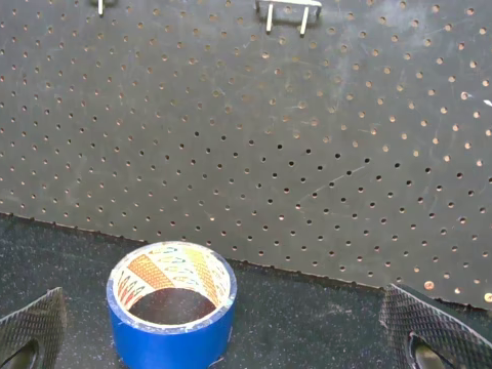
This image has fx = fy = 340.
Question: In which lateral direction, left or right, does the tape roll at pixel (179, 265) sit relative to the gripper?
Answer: Left

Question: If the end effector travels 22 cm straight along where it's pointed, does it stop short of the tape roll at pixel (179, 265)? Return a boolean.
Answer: False

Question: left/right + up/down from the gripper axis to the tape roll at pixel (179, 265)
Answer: Left 4.0 cm, down 11.6 cm

